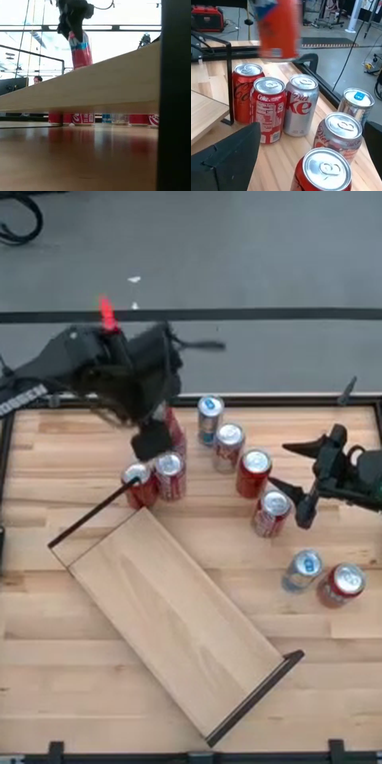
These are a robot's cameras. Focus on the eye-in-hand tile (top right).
Question: How far does the camera sit from the spot at (248, 54)? [centimeters] Tell me briefly.
Answer: Roughly 67.8 cm.

Question: From the camera, how far is the red can at (326, 170)? [centimeters] Tell me briefly.
Answer: Roughly 19.4 cm from the viewpoint.

Question: What's the camera's distance to the spot at (277, 179)? [centimeters] Tell me briefly.
Answer: It's 30.6 cm away.

